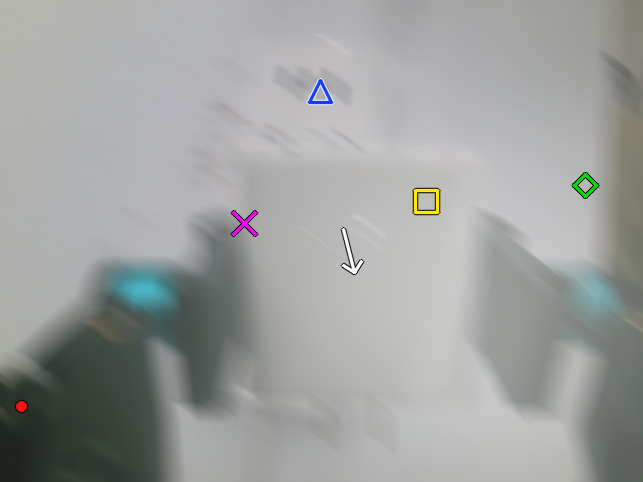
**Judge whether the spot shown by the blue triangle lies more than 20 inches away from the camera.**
no

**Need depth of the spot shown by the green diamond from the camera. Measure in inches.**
10.1

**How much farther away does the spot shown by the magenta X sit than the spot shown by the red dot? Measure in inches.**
1.1

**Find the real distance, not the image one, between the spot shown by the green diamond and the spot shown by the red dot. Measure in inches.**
11.1

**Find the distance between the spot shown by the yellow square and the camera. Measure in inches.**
3.3

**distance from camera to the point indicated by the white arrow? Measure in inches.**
3.4

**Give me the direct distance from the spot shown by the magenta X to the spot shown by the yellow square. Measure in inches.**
1.4

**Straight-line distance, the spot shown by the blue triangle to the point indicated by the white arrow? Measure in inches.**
7.8

